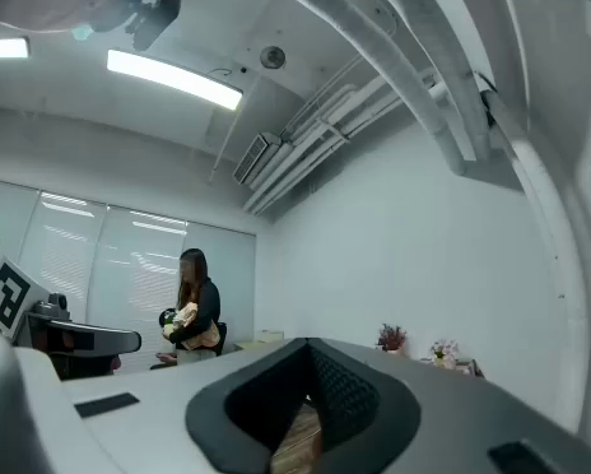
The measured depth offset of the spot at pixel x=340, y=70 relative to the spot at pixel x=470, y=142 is 0.56 m.
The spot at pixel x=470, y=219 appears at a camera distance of 0.99 m.
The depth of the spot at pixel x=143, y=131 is 2.35 m.
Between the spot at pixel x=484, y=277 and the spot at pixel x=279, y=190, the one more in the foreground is the spot at pixel x=484, y=277.
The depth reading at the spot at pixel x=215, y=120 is 2.31 m.
